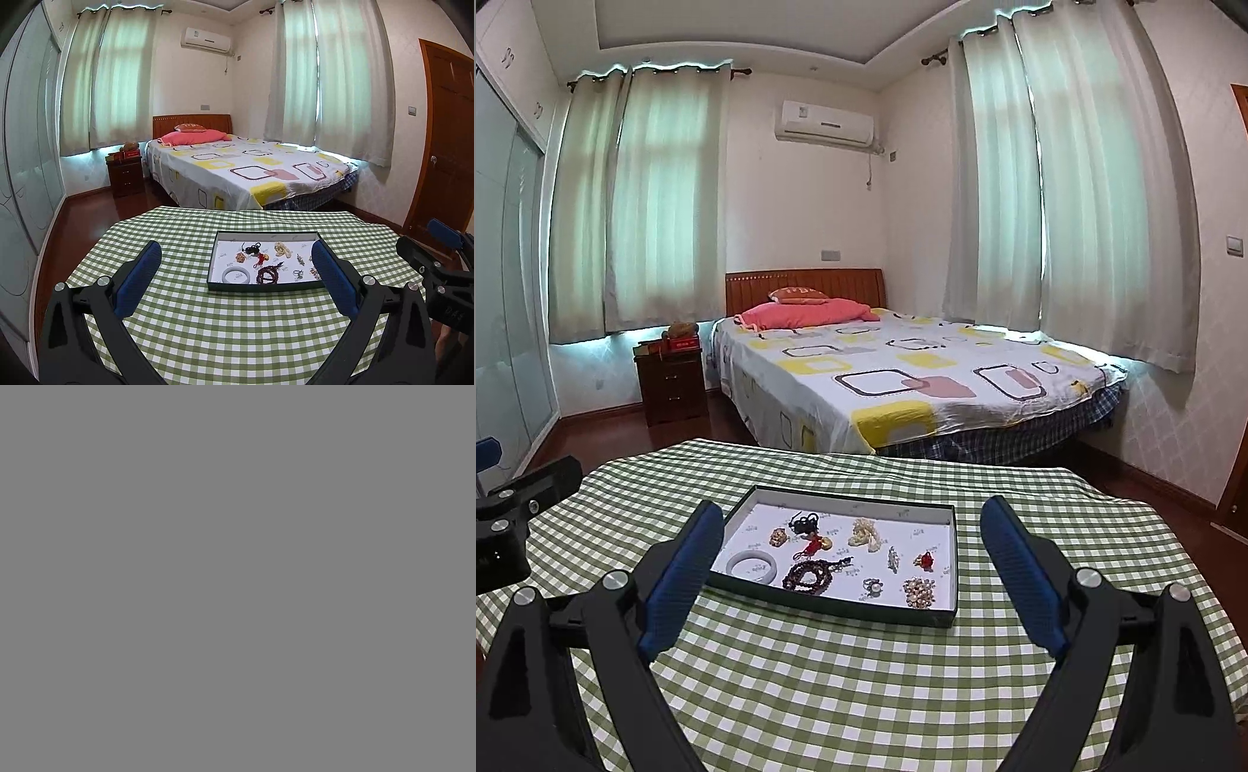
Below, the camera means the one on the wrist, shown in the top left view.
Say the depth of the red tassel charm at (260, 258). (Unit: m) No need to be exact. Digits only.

0.48

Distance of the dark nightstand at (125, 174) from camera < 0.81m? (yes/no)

no

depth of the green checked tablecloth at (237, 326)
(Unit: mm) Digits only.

295

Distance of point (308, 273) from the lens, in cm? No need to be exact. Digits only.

43

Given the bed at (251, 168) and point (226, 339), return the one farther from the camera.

bed at (251, 168)

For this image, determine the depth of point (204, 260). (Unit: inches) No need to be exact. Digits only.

19

